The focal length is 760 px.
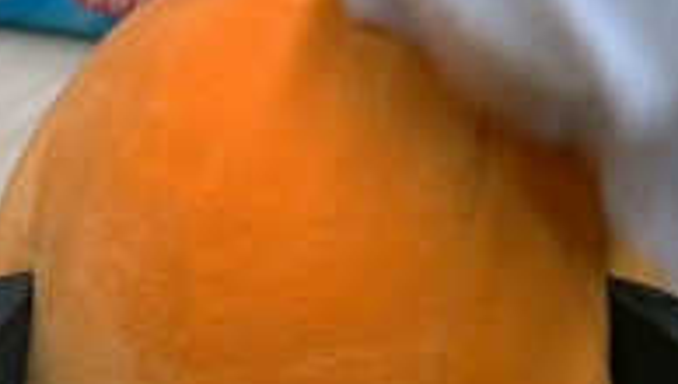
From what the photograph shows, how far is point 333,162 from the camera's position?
0.243ft

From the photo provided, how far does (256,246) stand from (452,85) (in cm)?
2.5

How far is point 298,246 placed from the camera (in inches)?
2.82

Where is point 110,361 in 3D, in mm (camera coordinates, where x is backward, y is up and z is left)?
(-73, -17, 23)

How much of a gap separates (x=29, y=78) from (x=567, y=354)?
0.863 ft

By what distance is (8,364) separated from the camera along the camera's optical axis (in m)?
0.07

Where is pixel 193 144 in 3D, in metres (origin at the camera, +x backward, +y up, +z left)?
(-0.075, 0.005, 0.015)

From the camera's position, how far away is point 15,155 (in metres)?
0.26

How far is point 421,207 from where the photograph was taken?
0.07 m

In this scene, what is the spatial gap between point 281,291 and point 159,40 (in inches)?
1.27

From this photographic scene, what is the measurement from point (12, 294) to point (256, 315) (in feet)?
0.10

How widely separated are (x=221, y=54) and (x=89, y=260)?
2.5 cm

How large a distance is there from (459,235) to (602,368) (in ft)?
0.08

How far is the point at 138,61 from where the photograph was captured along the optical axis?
8.3cm

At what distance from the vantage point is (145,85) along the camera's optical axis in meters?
0.08

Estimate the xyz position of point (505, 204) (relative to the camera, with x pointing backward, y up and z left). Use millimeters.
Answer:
(-76, -1, -16)

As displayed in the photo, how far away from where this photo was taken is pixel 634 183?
3.22 inches

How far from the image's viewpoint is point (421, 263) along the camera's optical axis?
0.07 m
